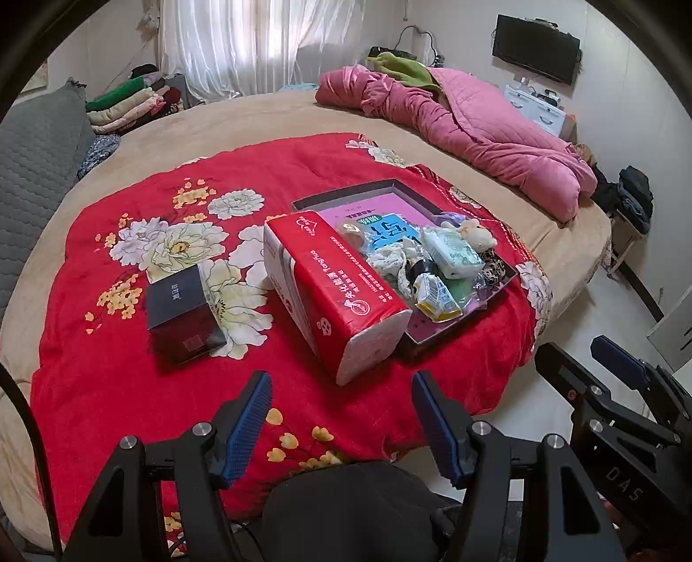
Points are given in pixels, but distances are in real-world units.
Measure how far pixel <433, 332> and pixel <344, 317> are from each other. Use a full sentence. A string stretched from pixel <433, 332> to pixel <344, 317> would measure 14.2 cm.
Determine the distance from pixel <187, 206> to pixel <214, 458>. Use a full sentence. The actual distance between pixel <187, 206> and pixel <214, 458> is close to 53.9 cm.
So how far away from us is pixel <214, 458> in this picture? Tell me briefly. The range from the camera to pixel <214, 458> is 6.0 cm.
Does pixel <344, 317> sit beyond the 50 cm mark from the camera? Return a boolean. false
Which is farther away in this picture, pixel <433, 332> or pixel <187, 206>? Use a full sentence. Depth comparison of pixel <433, 332> and pixel <187, 206>: the farther is pixel <187, 206>.
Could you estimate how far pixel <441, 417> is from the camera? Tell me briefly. The camera is separated from pixel <441, 417> by 7.8 cm.
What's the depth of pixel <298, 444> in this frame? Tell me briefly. The z-distance from the camera to pixel <298, 444> is 21.8 cm.
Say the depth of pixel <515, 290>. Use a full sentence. The estimated depth of pixel <515, 290> from the camera is 36.8 cm.
